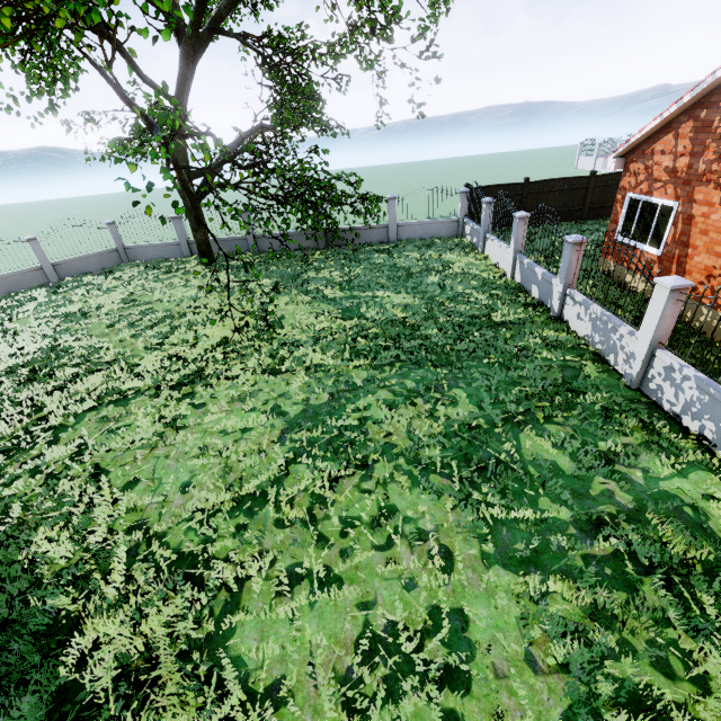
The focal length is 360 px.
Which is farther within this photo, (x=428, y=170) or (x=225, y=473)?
(x=428, y=170)

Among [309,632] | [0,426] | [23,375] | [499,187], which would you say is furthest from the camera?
[499,187]

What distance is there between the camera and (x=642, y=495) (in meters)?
5.60

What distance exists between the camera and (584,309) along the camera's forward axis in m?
9.29

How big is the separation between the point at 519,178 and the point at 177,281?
36045mm

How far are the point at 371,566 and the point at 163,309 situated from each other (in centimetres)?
1292

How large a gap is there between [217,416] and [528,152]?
74.4m

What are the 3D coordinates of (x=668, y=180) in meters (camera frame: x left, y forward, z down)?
(-8.25, 9.65, -4.81)

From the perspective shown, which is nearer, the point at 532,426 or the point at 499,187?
the point at 532,426

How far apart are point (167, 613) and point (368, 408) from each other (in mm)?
4749

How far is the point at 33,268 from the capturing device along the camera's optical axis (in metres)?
17.8

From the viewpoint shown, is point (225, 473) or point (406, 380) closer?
point (225, 473)

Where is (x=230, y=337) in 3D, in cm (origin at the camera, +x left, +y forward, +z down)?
(400, 1108, -71)

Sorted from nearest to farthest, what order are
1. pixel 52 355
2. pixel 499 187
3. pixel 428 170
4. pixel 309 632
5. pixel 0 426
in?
pixel 309 632
pixel 0 426
pixel 52 355
pixel 499 187
pixel 428 170

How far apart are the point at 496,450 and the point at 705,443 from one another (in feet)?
11.6

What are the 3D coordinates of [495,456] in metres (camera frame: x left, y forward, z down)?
(-2.44, 6.53, 1.74)

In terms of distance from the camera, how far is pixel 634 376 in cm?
760

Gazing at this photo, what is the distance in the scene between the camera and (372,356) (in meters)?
9.60

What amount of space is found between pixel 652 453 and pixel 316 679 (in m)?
6.21

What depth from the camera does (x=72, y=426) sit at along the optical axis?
27.3ft

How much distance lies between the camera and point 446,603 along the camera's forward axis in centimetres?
465

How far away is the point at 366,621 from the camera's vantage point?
4570 mm

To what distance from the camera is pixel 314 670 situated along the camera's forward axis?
4.22 m
